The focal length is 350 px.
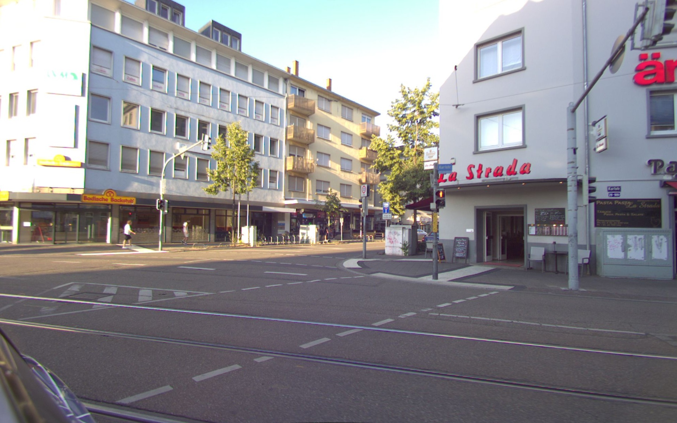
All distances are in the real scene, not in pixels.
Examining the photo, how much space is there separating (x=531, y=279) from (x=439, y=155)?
700cm

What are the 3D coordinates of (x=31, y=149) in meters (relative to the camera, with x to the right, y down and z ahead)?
(-19.28, -3.78, 22.47)

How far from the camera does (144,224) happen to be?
2988cm

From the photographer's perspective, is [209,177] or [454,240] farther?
[209,177]

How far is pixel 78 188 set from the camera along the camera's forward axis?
22351mm

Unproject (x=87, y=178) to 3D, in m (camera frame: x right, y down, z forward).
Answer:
(-15.86, -2.02, 22.72)

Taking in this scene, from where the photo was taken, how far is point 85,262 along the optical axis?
14.7 m

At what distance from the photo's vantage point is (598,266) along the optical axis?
12372 mm

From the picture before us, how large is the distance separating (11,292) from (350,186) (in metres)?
36.5

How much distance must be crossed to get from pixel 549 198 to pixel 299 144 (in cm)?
2680

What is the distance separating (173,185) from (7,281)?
18520 millimetres

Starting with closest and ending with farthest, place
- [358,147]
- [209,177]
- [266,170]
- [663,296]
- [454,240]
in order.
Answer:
[663,296] < [454,240] < [209,177] < [266,170] < [358,147]

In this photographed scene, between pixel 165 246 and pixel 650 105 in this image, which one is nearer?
pixel 650 105

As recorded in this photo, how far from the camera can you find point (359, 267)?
14133 millimetres

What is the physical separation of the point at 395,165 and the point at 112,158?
19.0 meters

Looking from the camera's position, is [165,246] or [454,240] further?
[165,246]

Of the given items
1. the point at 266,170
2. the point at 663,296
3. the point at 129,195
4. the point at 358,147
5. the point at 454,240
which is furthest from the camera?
the point at 358,147

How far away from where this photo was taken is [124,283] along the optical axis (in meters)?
8.99

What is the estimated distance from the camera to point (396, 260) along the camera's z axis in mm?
16885

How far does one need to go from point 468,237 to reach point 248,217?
720 inches

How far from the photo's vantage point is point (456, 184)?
15793 millimetres

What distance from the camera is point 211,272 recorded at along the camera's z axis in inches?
469

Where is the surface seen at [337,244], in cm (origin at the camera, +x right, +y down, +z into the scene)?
(37, 314, 3335)
